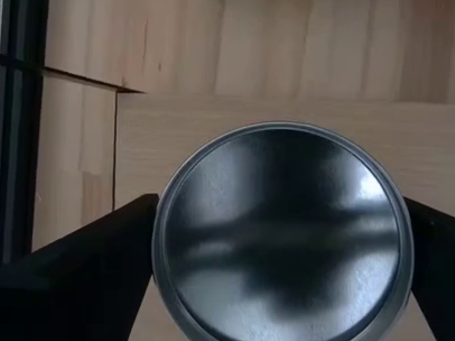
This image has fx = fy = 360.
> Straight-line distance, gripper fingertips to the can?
That's about 2.1 cm.
